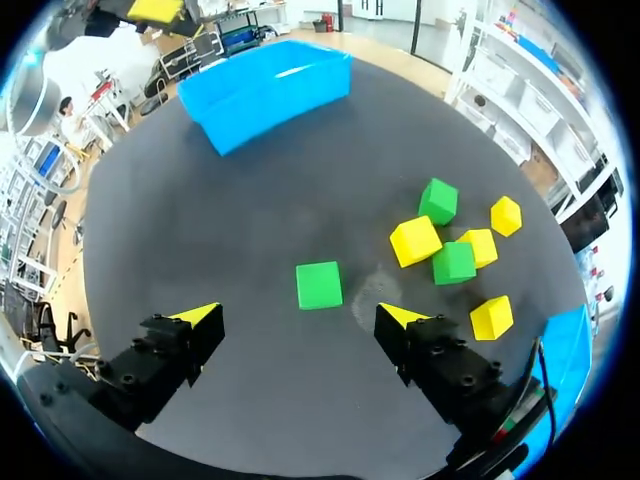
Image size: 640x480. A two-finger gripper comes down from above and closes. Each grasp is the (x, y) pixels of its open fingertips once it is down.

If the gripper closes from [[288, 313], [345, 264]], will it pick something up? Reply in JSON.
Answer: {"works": true}

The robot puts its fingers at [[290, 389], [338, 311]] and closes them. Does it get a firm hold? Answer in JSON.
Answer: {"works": false, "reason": "finger_hits_object"}

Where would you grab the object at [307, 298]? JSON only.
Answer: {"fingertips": [[287, 292], [353, 288]]}

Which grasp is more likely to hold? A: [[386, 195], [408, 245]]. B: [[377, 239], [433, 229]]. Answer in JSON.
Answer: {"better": "B", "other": "finger_hits_object"}

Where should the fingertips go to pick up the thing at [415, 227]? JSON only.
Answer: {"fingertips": [[405, 215], [417, 279]]}

